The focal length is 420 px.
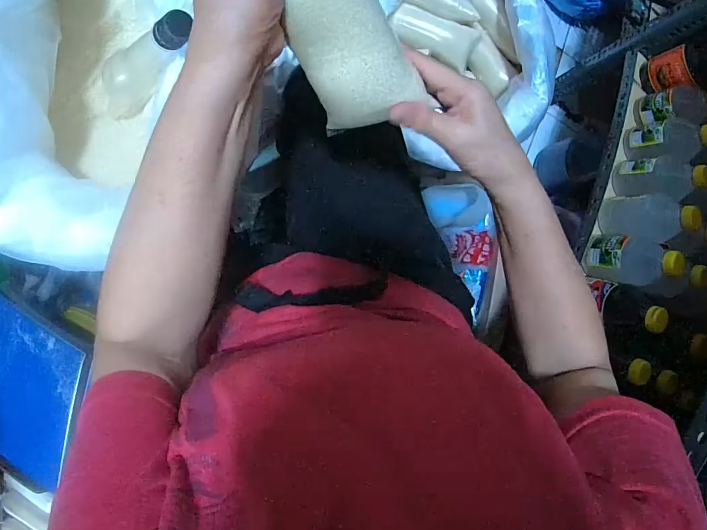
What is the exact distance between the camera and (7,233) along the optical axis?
0.818ft

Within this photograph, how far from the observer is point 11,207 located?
24.8 centimetres

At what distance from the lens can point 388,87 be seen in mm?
253

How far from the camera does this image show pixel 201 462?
0.188m

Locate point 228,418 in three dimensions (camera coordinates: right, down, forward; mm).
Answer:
(-62, 78, 192)

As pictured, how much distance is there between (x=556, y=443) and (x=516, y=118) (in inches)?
18.07

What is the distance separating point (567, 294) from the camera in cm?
30.5

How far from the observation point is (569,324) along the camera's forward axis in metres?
0.304

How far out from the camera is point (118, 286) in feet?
0.744

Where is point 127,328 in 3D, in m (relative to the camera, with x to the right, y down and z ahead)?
(-0.143, 0.041, 0.233)

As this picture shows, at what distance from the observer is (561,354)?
0.307m

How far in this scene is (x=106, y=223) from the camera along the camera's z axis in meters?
0.263

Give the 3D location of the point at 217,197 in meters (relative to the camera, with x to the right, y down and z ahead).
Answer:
(-0.081, -0.041, 0.236)
